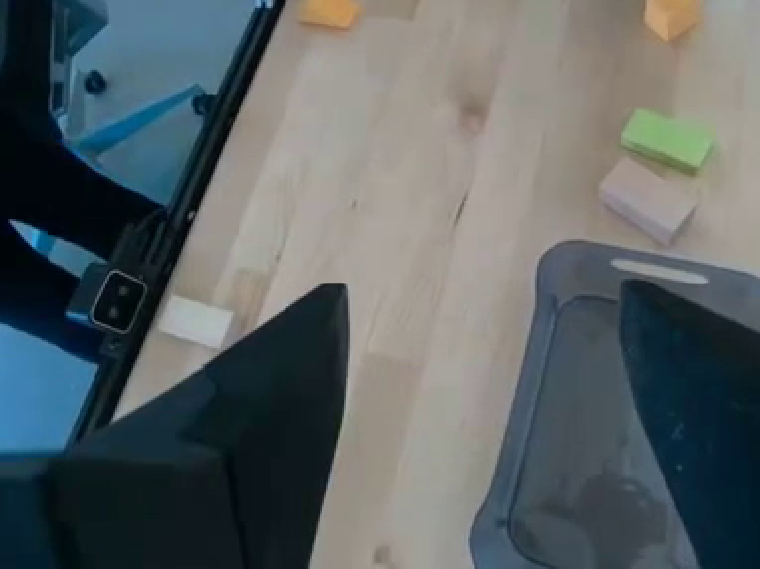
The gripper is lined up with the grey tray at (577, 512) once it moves 0.08 m right and 0.26 m down.
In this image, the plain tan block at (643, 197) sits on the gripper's right.
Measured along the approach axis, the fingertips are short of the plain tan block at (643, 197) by 0.35 m.
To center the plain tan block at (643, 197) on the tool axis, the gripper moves 0.15 m right and 0.10 m down.
